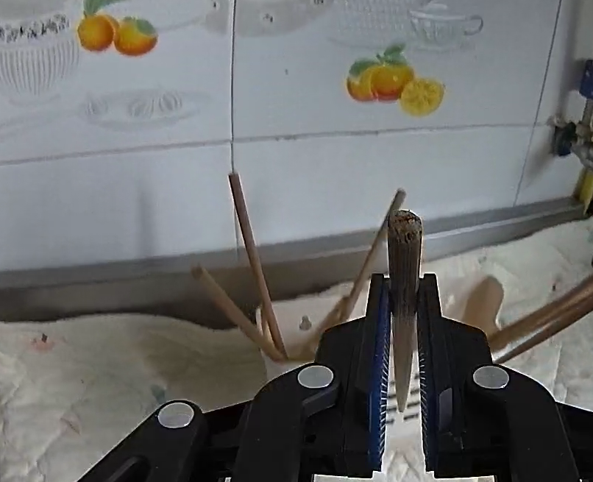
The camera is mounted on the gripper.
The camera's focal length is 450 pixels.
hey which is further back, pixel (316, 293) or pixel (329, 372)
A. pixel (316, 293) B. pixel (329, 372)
A.
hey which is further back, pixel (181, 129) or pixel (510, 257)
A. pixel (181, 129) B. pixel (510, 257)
B.
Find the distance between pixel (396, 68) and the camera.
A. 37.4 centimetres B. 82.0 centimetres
A.
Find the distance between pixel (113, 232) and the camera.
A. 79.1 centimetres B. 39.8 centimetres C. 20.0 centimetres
B.
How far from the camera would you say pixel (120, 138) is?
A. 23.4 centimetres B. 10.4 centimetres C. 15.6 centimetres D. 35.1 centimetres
D.
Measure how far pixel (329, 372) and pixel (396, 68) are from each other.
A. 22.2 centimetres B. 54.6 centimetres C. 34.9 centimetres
C.
